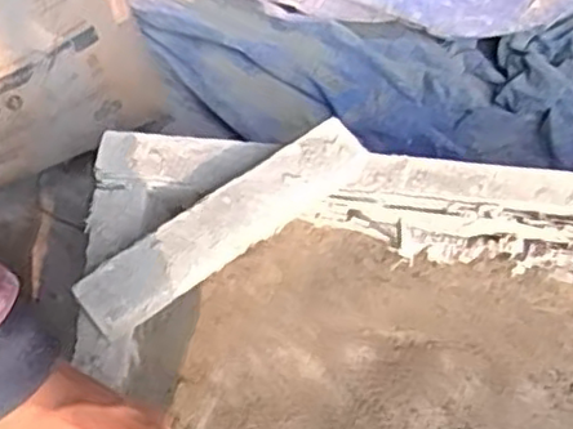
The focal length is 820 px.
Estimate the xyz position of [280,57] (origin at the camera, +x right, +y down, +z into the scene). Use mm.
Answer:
(-8, -218, 1145)

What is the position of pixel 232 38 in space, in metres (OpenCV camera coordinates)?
(-0.074, -0.243, 1.135)

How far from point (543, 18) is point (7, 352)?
1.029 m

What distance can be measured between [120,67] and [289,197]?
17.56 inches

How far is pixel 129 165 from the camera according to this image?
2.436 ft

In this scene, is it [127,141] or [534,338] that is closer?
[127,141]

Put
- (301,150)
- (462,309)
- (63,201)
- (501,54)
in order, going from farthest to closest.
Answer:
(501,54)
(63,201)
(462,309)
(301,150)

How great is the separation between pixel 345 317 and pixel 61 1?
0.498m

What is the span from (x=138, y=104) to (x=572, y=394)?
0.652m

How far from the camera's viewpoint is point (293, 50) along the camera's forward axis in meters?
1.148

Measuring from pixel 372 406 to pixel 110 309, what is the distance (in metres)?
0.411

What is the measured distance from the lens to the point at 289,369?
92.5 centimetres

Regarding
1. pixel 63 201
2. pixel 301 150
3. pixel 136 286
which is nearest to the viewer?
pixel 136 286

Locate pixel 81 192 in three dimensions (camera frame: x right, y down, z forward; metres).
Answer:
(-0.279, -0.030, 1.111)

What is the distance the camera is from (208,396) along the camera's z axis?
87.4 cm

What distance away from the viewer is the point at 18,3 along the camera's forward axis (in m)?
0.937

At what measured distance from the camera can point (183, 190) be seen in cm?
73.9

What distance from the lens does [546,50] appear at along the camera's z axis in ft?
4.061

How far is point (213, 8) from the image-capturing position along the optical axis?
1.155m

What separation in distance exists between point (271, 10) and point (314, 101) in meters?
0.136

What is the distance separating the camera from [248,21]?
1.160 m

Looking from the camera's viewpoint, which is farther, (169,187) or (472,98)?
(472,98)
